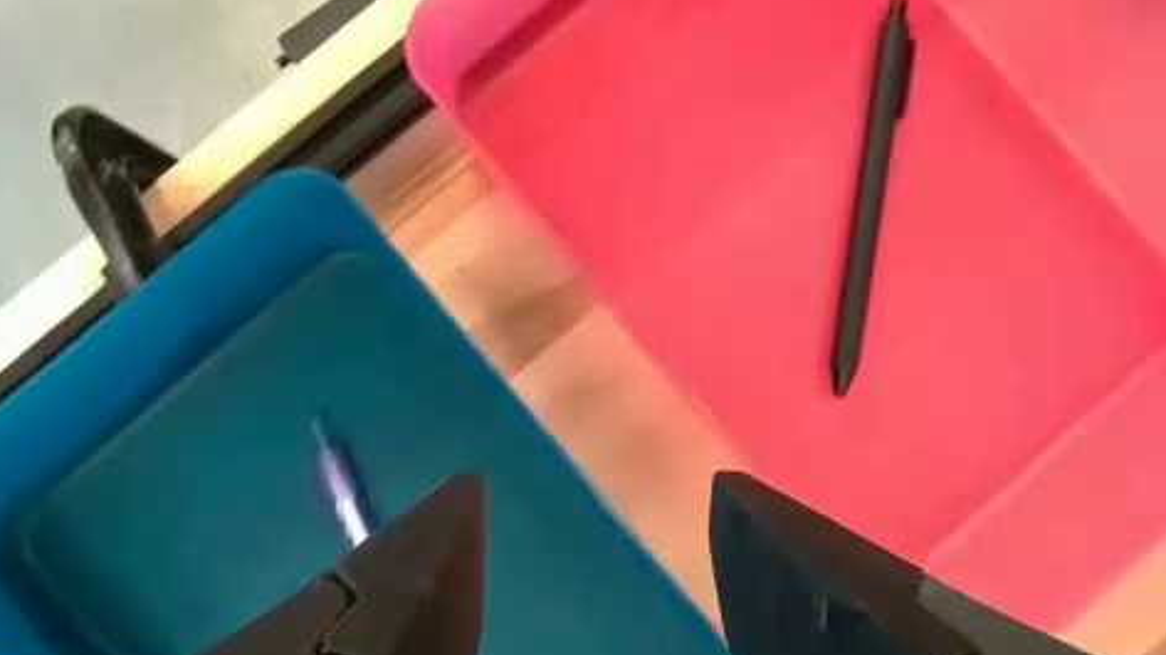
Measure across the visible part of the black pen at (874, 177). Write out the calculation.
Actual span: about 14.5 cm
Edge pixels: (838, 394), (904, 2)
Span in pixels = sqrt((904 - 838)^2 + (394 - 2)^2) = 398 px
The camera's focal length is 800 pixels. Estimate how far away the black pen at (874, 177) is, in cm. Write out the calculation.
Depth = focal length * actual span / span in pixels = 800 * 14.5 / 398 = 29.1 cm
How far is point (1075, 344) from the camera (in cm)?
29.2
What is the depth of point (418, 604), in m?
0.067
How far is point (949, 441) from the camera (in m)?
0.291
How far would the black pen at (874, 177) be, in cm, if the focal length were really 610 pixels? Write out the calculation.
Depth = focal length * actual span / span in pixels = 610 * 14.5 / 398 = 22.2 cm
